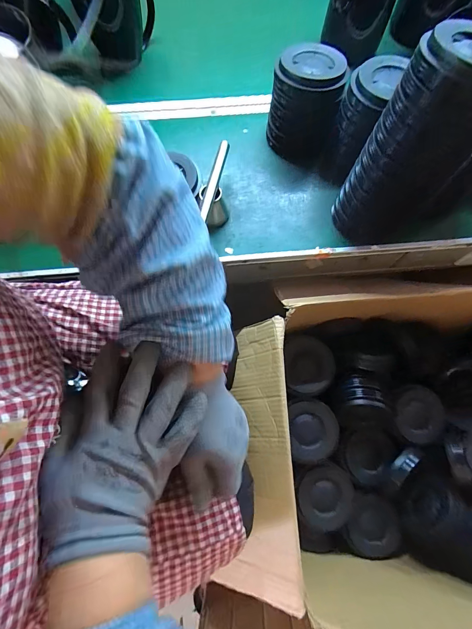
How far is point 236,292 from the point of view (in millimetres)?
703

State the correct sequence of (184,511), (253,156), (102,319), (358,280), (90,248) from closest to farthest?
(90,248) < (184,511) < (102,319) < (253,156) < (358,280)

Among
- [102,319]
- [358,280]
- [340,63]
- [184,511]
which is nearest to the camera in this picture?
[184,511]

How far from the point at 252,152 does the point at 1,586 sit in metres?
0.666

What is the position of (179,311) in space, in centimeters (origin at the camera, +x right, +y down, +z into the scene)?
(-4.7, -0.3, 25.3)

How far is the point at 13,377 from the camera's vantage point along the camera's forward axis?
207mm

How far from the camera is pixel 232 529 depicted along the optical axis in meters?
0.326

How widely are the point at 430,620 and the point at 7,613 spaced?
0.531 metres

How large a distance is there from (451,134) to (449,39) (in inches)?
3.68

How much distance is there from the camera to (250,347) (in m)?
0.557

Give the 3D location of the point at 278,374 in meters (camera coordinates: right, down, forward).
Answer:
(0.069, 0.097, 0.491)

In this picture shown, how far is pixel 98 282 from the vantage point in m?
0.236

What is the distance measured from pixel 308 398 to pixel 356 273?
1.007 feet

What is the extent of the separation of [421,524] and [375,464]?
0.120 m

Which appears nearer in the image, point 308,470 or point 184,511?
point 184,511

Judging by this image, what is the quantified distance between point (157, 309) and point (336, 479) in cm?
56.0

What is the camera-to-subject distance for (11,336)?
0.699 feet

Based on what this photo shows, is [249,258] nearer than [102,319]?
No

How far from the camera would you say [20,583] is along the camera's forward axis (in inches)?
7.13

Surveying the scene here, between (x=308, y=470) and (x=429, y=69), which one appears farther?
(x=308, y=470)

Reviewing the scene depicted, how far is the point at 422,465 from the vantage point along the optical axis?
603mm

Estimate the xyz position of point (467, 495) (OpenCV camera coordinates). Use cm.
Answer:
(42.4, 33.0, 54.9)

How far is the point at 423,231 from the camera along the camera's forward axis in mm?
597
